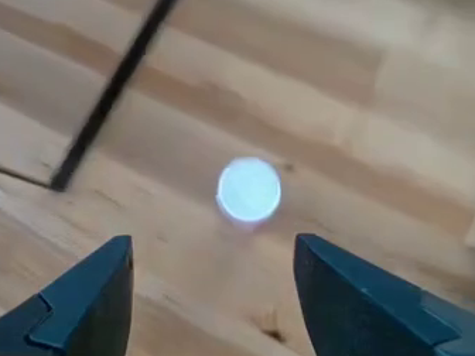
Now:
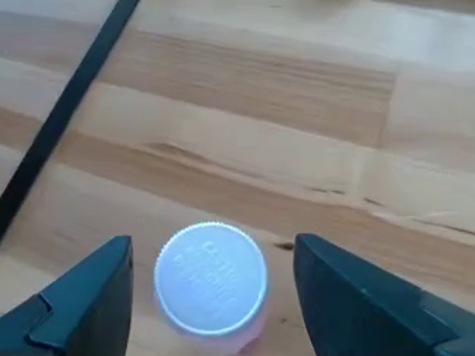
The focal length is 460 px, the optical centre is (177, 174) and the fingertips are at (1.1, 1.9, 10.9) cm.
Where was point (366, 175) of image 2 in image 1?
[353, 125]
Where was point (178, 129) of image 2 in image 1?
[223, 74]
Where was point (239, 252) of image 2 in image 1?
[265, 174]
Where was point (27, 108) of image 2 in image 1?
[107, 39]
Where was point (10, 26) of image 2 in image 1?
out of view
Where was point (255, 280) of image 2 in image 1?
[274, 192]
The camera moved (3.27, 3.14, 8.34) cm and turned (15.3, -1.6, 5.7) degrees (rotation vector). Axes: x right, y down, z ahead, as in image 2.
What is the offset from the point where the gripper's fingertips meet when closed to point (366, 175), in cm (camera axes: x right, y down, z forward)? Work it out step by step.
Match in image 1: (353, 125)
Lens distortion: small
Without the rotation = (353, 125) rotated by (-15.3, 1.6, -5.7) degrees = (369, 230)
Parallax in y = 230 − 175 = 55 px
Pixels from centre = 230 − 174 = 56 px
Depth = (focal length × move down − pixels from centre × move ahead) ÷ parallax = (460 × 3.14 − 56 × 8.34) ÷ 55 = (1444.4 − 467.04) ÷ 55 = 977.36 ÷ 55 = 17.8 cm
Right of the camera = (x − centre x) × depth ÷ focal length = (366 − 177) × 17.8 ÷ 460 = 7.3 cm
Down from the camera = (y − centre y) × depth ÷ focal length = (175 − 174) × 17.8 ÷ 460 = 0.0 cm
Offset = (right, down, depth) − fingertips = (7.3, 0.0, 17.8) − (1.1, 1.9, 10.9) = (6.2, -1.9, 6.9) cm
Would closing now pinch that exact spot? no
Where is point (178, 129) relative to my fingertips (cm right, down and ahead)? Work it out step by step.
Match in image 1: (223, 74)
Lens distortion: small
Without the rotation = (223, 74) rotated by (-15.3, 1.6, -5.7) degrees = (231, 193)
Parallax in y = 193 − 129 = 64 px
Pixels from centre = 193 − 174 = 19 px
Depth = (focal length × move down − pixels from centre × move ahead) ÷ parallax = (460 × 3.14 − 19 × 8.34) ÷ 64 = (1444.4 − 158.46) ÷ 64 = 1285.94 ÷ 64 = 20.1 cm
Right of the camera = (x − centre x) × depth ÷ focal length = (178 − 177) × 20.1 ÷ 460 = 0.0 cm
Down from the camera = (y − centre y) × depth ÷ focal length = (129 − 174) × 20.1 ÷ 460 = -2.0 cm
Offset = (right, down, depth) − fingertips = (0.0, -2.0, 20.1) − (1.1, 1.9, 10.9) = (-1.1, -3.9, 9.2) cm
Would closing now pinch that exact spot? no
